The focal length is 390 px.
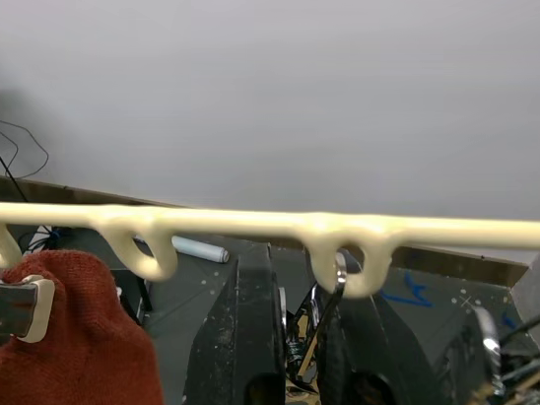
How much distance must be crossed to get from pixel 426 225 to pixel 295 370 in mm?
37

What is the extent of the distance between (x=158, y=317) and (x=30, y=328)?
0.899m

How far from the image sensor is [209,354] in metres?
0.063

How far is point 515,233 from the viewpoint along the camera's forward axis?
6.3 centimetres

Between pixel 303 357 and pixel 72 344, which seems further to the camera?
pixel 72 344

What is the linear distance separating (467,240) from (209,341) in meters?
0.047

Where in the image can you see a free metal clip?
[311, 328]

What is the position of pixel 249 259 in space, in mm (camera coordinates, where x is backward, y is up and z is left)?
(-86, -13, 5)

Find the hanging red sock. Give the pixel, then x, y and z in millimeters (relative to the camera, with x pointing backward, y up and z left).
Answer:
[57, 372], at (-130, -60, 75)

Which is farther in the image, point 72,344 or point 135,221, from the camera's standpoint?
point 72,344

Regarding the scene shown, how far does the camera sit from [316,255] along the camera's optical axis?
0.219ft

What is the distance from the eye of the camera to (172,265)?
76mm

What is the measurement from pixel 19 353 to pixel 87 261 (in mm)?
39

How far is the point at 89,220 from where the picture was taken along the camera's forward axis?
7.1cm

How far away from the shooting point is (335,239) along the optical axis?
6.5 centimetres

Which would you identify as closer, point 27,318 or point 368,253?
point 368,253

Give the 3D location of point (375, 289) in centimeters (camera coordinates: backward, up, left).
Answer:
(-7.0, -1.6, -1.9)

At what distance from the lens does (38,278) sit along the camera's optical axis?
0.121 meters

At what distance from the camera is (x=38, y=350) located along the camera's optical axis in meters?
0.124
